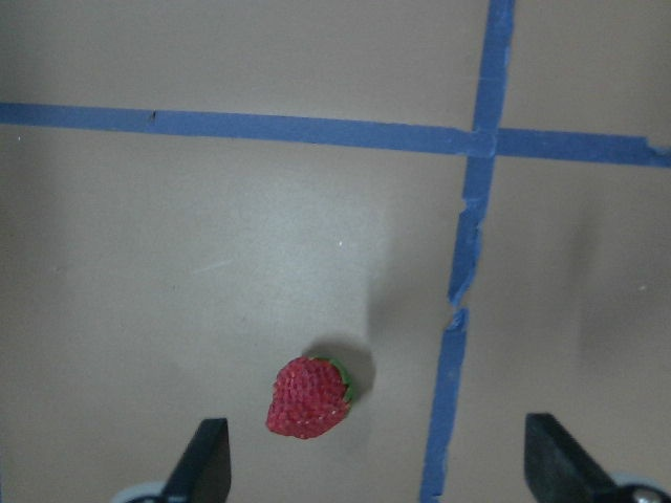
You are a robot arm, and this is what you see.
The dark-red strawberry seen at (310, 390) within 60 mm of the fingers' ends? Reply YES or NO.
YES.
